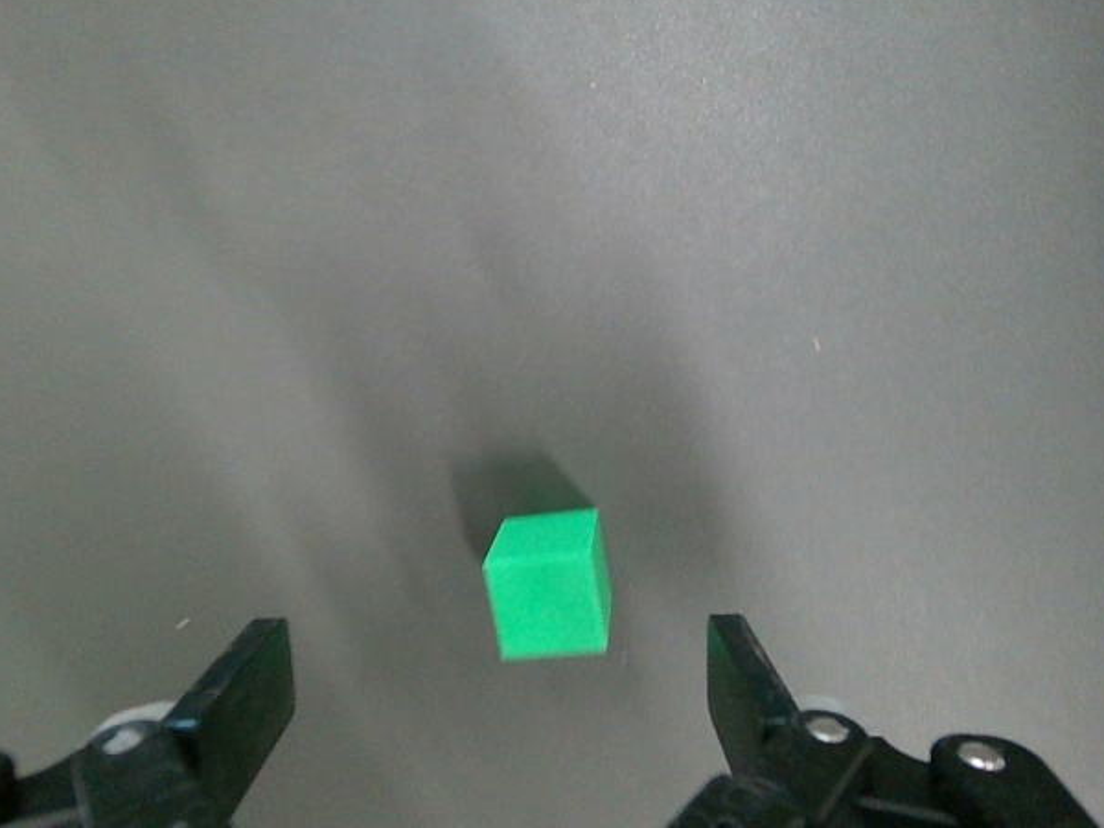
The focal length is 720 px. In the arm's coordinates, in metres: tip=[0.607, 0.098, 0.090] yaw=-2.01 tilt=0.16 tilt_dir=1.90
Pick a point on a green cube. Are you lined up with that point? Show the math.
Green cube: pixel (547, 578)
Going straight down, the gripper lands at: (535, 557)
Error right in the picture: about 0.004 m
Error up in the picture: about -0.006 m
Picture right, in the arm's axes = (cos(yaw), sin(yaw)) = (cos(-2.01), sin(-2.01)) = (-0.425, -0.905)
Picture up, in the arm's axes = (-sin(yaw), cos(yaw)) = (0.905, -0.425)
Move = error right * picture right + error up * picture up = 0.004 * (-0.425, -0.905) + (-0.006) * (0.905, -0.425) = (-0.007, -0.001) m
Target = tip + move = (0.607, 0.098) + (-0.007, -0.001) = (0.600, 0.097) m
Length of the move = sqrt((-0.007)^2 + (-0.001)^2) = 0.007 m
Lined up (within 0.02 m)? 0.007 < 0.02, so yes
